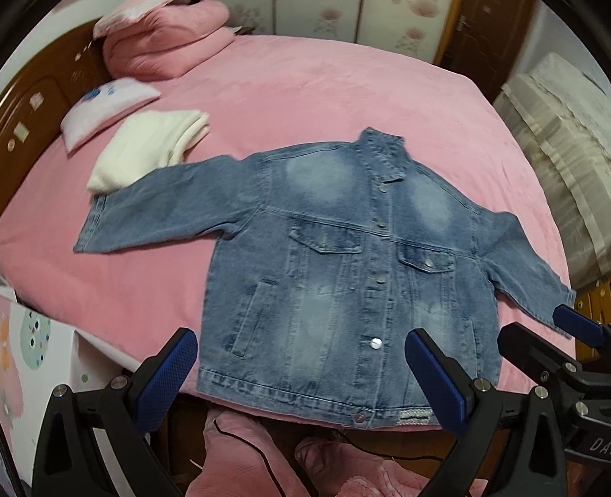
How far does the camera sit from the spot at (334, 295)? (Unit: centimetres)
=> About 37.1 cm.
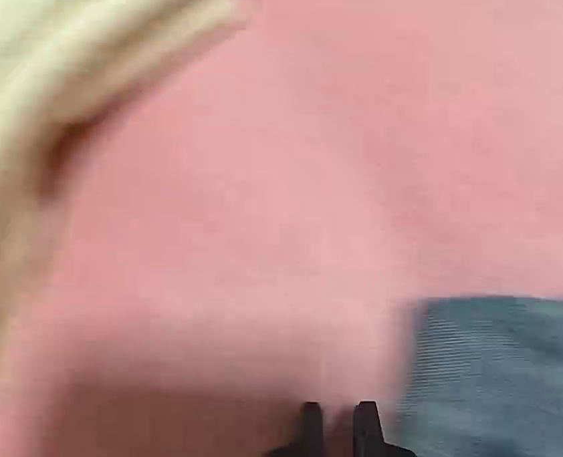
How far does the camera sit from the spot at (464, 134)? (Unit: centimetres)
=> About 9.7 cm.
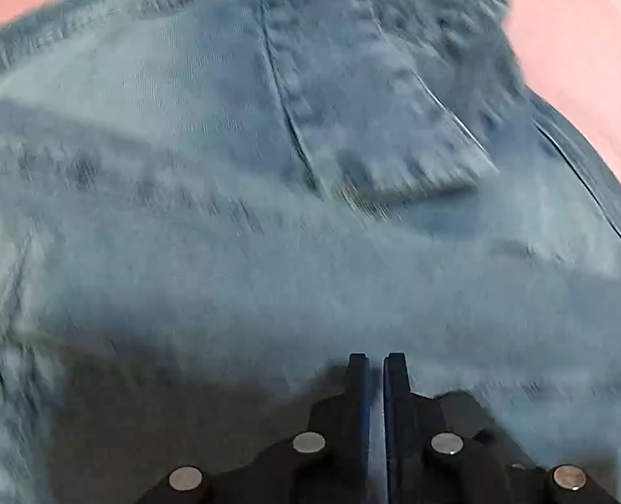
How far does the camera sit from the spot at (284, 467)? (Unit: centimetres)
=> About 6.0 cm.
